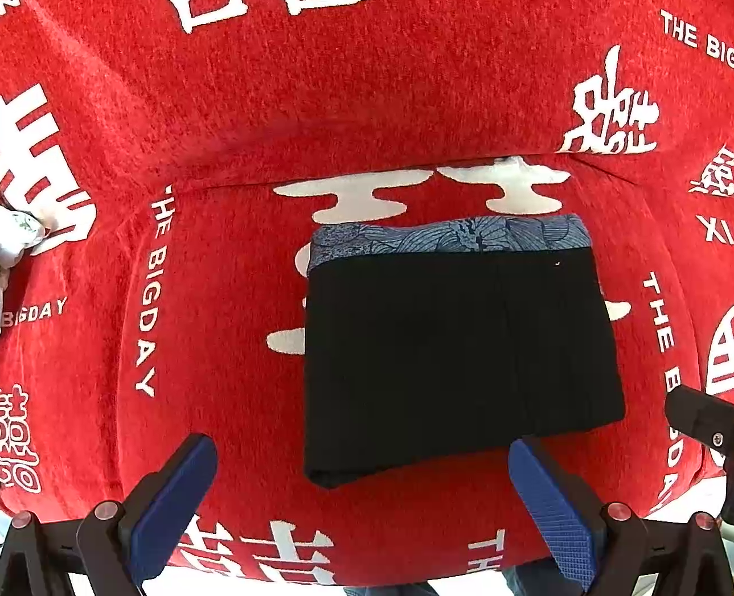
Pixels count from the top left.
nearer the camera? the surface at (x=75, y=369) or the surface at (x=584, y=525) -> The surface at (x=584, y=525) sits closer.
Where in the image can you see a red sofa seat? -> (x=222, y=378)
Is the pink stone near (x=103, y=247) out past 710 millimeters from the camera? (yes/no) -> This image doesn't seem to have a pink stone in it.
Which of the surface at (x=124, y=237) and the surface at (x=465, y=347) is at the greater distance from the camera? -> The surface at (x=124, y=237) sits farther back.
